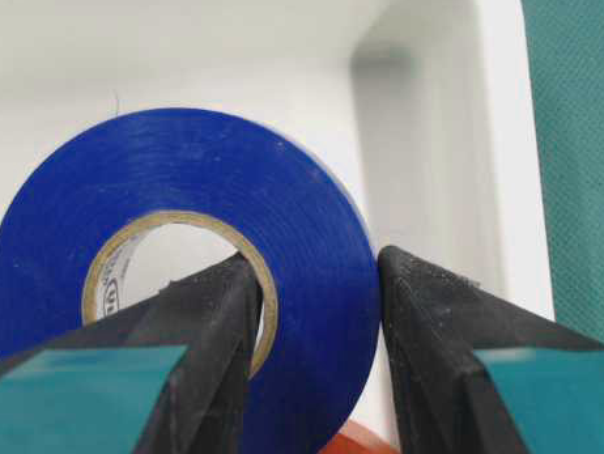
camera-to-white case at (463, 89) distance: 18.3 cm
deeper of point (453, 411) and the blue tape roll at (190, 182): the blue tape roll at (190, 182)
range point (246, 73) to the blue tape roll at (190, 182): 8.6 cm
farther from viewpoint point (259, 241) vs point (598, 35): point (598, 35)
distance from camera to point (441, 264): 20.4 cm
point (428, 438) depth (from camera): 12.6 cm
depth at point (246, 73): 22.0 cm
